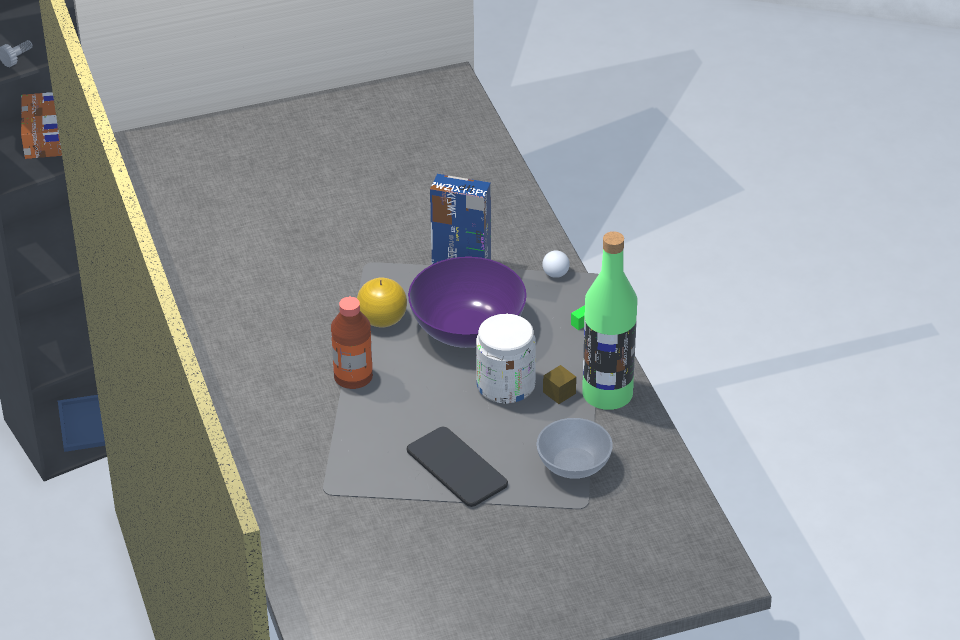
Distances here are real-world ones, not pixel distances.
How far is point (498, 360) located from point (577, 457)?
0.184m

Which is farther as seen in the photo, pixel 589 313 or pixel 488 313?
pixel 488 313

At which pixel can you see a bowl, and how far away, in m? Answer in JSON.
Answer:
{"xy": [574, 447], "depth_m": 3.622}

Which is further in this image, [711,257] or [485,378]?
[711,257]

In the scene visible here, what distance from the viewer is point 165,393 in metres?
3.477

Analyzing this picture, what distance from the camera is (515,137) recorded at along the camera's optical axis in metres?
5.691

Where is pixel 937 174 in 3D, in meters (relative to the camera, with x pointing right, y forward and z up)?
(1.032, 5.579, 0.328)

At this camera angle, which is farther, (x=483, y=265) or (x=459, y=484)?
(x=483, y=265)

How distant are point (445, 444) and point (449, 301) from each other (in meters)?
0.314

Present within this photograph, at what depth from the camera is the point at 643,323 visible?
520.8cm

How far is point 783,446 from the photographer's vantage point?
4930 mm

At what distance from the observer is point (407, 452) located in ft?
11.878

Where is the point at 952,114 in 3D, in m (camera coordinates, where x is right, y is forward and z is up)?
(1.098, 5.746, 0.477)

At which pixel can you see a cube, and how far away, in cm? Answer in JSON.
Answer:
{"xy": [559, 384], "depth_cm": 367.9}

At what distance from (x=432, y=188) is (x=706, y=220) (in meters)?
1.765

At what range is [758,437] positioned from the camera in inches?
194.87

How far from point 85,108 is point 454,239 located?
0.602m

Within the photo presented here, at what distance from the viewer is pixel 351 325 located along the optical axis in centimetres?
365.4

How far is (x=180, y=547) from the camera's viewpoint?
3.746 meters
